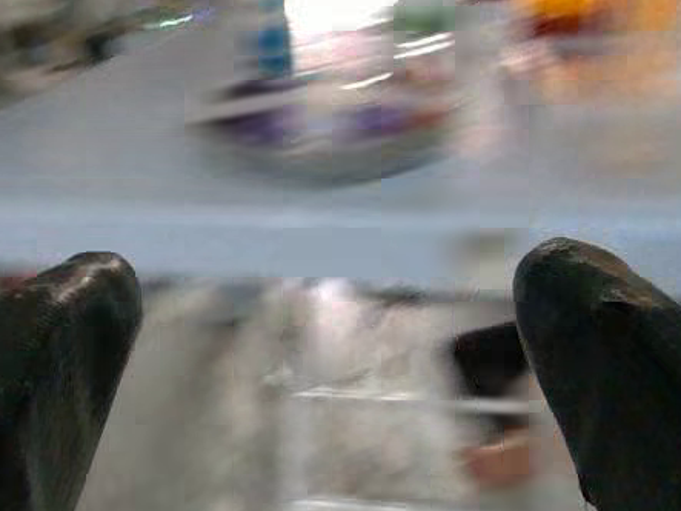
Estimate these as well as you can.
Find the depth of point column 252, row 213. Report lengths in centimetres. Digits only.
32
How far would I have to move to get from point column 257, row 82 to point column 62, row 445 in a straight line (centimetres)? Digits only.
38
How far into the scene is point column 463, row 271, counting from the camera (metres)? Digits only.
0.31
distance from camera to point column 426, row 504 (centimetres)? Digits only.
98
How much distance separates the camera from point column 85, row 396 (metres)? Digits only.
0.08
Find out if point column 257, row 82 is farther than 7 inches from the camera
Yes.
